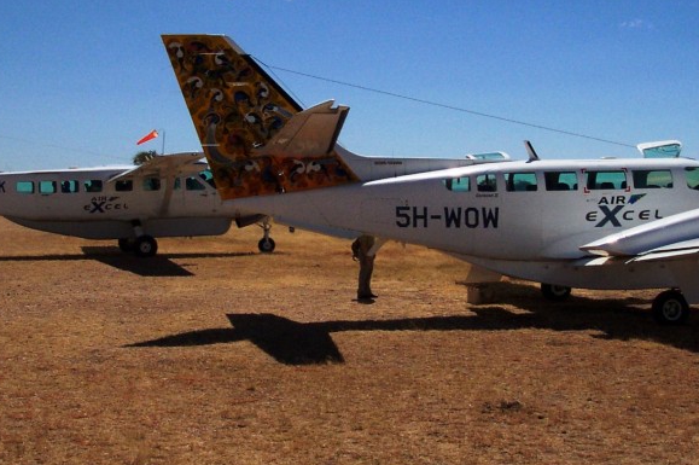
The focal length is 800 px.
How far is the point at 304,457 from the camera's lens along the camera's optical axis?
295 inches

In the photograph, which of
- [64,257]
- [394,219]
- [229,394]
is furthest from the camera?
[64,257]

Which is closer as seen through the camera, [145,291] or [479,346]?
[479,346]

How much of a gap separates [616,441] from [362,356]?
14.7 ft

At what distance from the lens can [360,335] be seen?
13.4m

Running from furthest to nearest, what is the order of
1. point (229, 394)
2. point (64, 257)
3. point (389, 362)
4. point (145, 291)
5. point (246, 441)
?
1. point (64, 257)
2. point (145, 291)
3. point (389, 362)
4. point (229, 394)
5. point (246, 441)

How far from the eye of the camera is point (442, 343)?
12.8 meters

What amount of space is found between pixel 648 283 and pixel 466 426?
777 centimetres

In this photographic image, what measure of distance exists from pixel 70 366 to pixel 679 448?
761cm

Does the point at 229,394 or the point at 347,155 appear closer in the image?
the point at 229,394

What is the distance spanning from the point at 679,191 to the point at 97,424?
38.9 ft

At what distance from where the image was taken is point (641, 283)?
14809 mm

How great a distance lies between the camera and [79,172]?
28.6 m

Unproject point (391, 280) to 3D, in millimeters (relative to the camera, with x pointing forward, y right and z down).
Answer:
(21147, 1119, 1254)

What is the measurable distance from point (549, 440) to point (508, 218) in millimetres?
7798

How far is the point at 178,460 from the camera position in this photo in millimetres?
7381

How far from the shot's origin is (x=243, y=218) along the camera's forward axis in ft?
90.0

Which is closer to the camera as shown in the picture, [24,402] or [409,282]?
[24,402]

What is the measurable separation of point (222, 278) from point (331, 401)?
1299 centimetres

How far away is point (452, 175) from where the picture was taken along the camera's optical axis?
50.0 ft

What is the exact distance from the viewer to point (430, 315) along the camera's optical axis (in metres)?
15.5

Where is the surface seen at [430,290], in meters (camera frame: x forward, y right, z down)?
(19.24, 1.94, 1.37)

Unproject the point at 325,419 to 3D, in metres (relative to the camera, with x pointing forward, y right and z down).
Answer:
(8.61, -0.25, 1.96)
